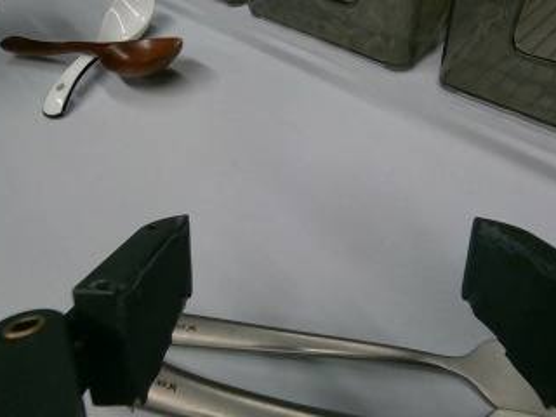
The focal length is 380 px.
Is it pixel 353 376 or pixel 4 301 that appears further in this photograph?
pixel 4 301

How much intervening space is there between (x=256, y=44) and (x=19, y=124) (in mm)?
168

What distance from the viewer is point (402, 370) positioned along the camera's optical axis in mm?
122

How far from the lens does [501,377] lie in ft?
0.37

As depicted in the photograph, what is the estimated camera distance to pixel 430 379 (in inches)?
4.70

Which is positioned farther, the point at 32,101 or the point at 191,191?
the point at 32,101

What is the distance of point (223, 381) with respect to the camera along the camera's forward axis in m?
0.13

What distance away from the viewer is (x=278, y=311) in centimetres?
14.3

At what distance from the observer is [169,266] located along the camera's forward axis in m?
0.08

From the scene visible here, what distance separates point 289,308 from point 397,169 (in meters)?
0.08

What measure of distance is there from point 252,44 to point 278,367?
0.22 metres

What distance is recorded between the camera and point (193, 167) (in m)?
0.20

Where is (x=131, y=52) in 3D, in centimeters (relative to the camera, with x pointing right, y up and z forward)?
(-9.5, 10.0, 24.6)

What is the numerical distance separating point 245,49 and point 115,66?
0.286 ft

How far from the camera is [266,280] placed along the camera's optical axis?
0.15 meters

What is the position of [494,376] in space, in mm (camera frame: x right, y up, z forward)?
(68, -52, 115)

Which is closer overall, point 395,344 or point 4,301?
point 395,344

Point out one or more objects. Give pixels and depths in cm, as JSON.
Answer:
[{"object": "metal fork", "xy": [339, 344], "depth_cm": 12.9}]
